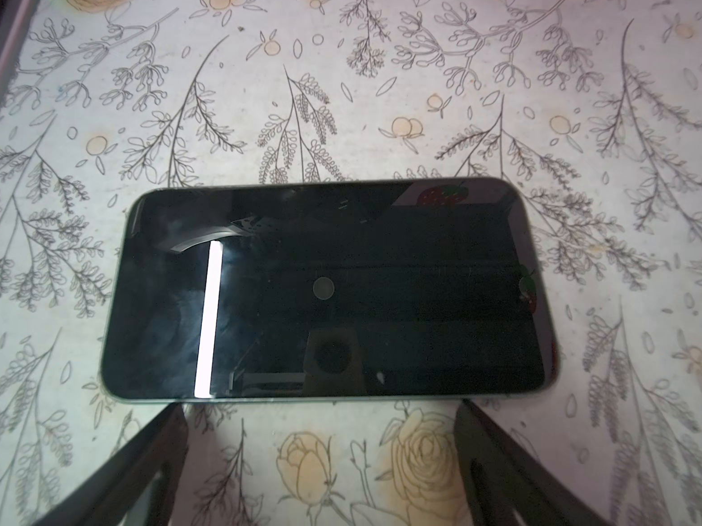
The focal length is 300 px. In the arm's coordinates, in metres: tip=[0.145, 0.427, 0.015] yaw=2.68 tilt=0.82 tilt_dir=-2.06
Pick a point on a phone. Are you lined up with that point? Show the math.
Phone: pixel (328, 290)
Where the gripper would land if it went straight down: (316, 419)
Error right in the image ≈ 0.005 m
Error up in the image ≈ 0.039 m
Image right, in the arm's axes = (cos(yaw), sin(yaw)) = (cos(2.68), sin(2.68)) = (-0.895, 0.445)
Image up, in the arm's axes = (-sin(yaw), cos(yaw)) = (-0.445, -0.895)
Move = error right × image right + error up × image up = 0.005 × (-0.895, 0.445) + 0.039 × (-0.445, -0.895) = (-0.022, -0.033) m
Target = tip + move = (0.145, 0.427) + (-0.022, -0.033) = (0.123, 0.394) m
Distance to move = √((-0.022)² + (-0.033)²) = 0.040 m
Lined up (within 0.02 m)? 0.040 ≥ 0.02, so no
